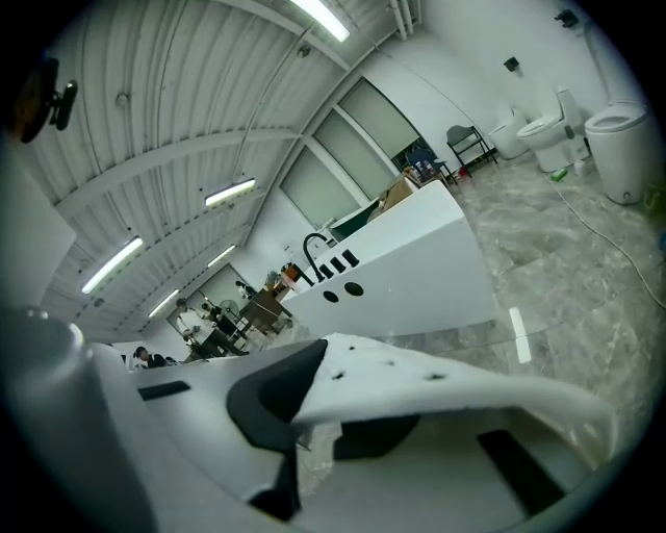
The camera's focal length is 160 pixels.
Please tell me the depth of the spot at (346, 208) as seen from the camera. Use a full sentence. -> From the look of it, the spot at (346, 208) is 384 centimetres from the camera.
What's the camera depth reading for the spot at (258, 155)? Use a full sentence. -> The z-distance from the camera to the spot at (258, 155) is 285 centimetres.
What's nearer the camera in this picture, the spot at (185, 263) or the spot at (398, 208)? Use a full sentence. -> Of the spot at (185, 263) and the spot at (398, 208), the one in front from the camera's view is the spot at (398, 208).
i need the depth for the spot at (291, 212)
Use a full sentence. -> The spot at (291, 212) has a depth from the camera of 455 centimetres.
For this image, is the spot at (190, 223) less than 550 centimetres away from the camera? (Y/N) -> Y.
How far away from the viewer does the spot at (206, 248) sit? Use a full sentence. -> The distance between the lens and the spot at (206, 248) is 433 centimetres.
